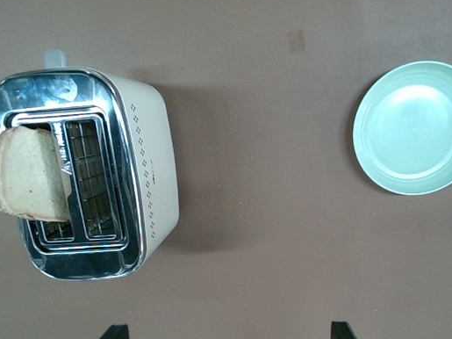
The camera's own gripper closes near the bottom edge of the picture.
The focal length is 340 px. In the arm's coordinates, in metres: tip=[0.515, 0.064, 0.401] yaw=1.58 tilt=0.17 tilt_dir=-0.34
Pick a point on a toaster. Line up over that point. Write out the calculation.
Toaster: at (107, 121)
Spot straight below the gripper: (262, 177)
Offset right in the image: about -0.161 m
Offset up in the image: about 0.097 m
Image right, in the arm's axes = (cos(yaw), sin(yaw)) = (cos(1.58), sin(1.58)) = (-0.009, 1.000)
Image up, in the arm's axes = (-sin(yaw), cos(yaw)) = (-1.000, -0.009)
Move = offset right * image right + offset up * image up = -0.161 * (-0.009, 1.000) + 0.097 * (-1.000, -0.009) = (-0.096, -0.162) m
Goal = tip + move = (0.515, 0.064) + (-0.096, -0.162) = (0.419, -0.098) m
Distance to move = sqrt((-0.096)^2 + (-0.162)^2) = 0.188 m
Lined up to begin with (within 0.02 m)? 0.188 >= 0.02, so no
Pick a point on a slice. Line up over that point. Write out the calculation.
Slice: at (24, 178)
Spot straight below the gripper: (262, 177)
Offset right in the image: about -0.248 m
Offset up in the image: about 0.040 m
Image right, in the arm's axes = (cos(yaw), sin(yaw)) = (cos(1.58), sin(1.58)) = (-0.009, 1.000)
Image up, in the arm's axes = (-sin(yaw), cos(yaw)) = (-1.000, -0.009)
Move = offset right * image right + offset up * image up = -0.248 * (-0.009, 1.000) + 0.040 * (-1.000, -0.009) = (-0.038, -0.248) m
Goal = tip + move = (0.515, 0.064) + (-0.038, -0.248) = (0.477, -0.184) m
Distance to move = sqrt((-0.038)^2 + (-0.248)^2) = 0.251 m
Lined up to begin with (within 0.02 m)? 0.251 >= 0.02, so no
